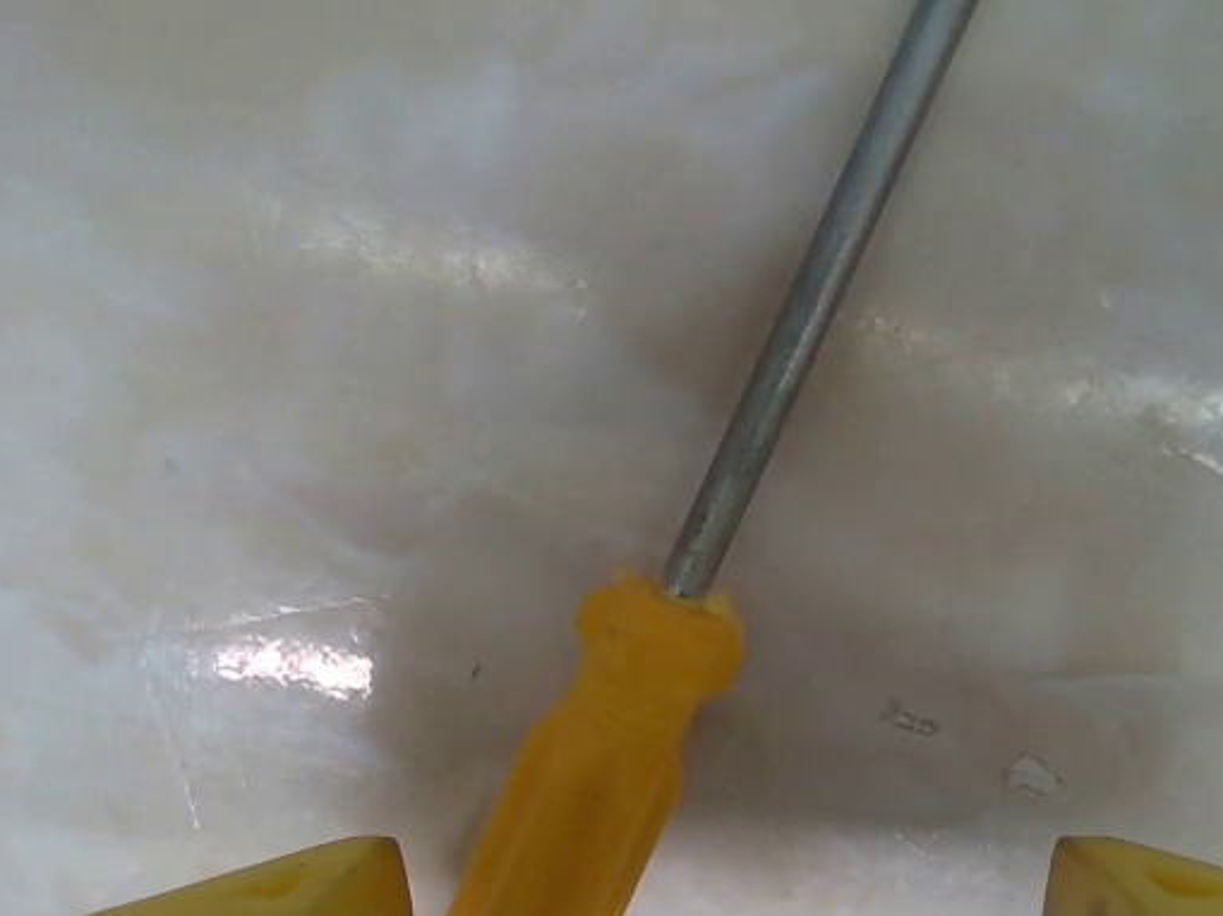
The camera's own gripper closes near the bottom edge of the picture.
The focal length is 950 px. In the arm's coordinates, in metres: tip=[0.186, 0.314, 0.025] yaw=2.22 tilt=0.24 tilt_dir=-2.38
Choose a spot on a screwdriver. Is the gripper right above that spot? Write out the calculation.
Screwdriver: at (583, 782)
Where the gripper would land: (731, 790)
Error right in the image: about -0.016 m
Error up in the image: about 0.007 m
Image right, in the arm's axes = (cos(yaw), sin(yaw)) = (cos(2.22), sin(2.22)) = (-0.605, 0.797)
Image up, in the arm's axes = (-sin(yaw), cos(yaw)) = (-0.797, -0.605)
Move = error right * image right + error up * image up = -0.016 * (-0.605, 0.797) + 0.007 * (-0.797, -0.605) = (0.004, -0.017) m
Target = tip + move = (0.186, 0.314) + (0.004, -0.017) = (0.190, 0.297) m
Distance to move = sqrt(0.004^2 + (-0.017)^2) = 0.017 m
Lined up (within 0.02 m)? 0.017 < 0.02, so yes
